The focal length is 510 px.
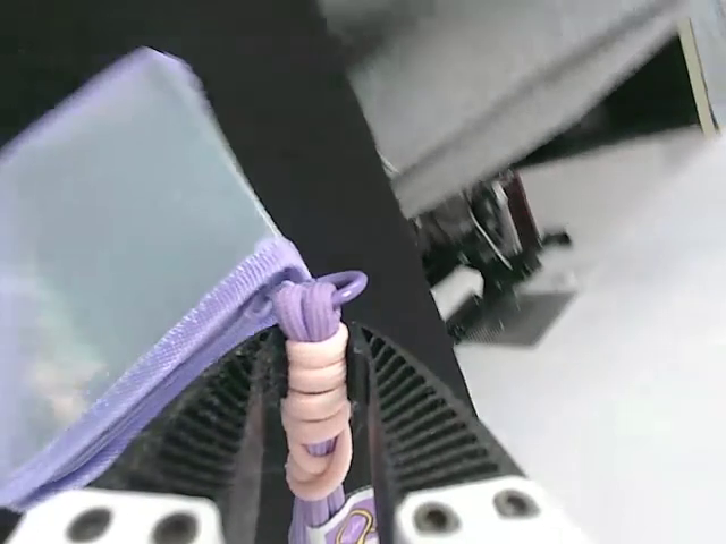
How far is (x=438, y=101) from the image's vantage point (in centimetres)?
52.0

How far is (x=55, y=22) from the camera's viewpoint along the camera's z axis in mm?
293

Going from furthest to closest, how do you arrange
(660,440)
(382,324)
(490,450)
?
(660,440), (382,324), (490,450)

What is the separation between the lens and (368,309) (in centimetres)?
42.1

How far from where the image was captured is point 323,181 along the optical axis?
40.0cm

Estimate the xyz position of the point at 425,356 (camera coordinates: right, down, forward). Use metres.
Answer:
(0.049, 0.075, 0.458)

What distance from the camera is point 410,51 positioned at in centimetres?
50.3

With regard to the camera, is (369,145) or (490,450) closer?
(490,450)

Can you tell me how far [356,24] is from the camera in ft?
1.61

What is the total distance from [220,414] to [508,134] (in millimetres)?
504

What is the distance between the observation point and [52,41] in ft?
0.96

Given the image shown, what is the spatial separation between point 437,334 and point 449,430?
374 mm

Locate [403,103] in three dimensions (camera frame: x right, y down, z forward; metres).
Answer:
(0.033, -0.174, 0.527)

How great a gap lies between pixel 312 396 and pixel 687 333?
0.98m

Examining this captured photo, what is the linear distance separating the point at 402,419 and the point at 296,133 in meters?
0.33

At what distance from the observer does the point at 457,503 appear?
0.08m

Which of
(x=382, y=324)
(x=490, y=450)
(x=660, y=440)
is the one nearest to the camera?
(x=490, y=450)

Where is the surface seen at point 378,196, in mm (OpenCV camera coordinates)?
(6, -65, 434)

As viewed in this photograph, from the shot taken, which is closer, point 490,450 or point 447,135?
point 490,450

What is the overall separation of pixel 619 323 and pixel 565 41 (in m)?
0.72

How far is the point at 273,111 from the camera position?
37.7cm

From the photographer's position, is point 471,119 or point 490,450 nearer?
point 490,450

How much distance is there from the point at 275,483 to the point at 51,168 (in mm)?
246
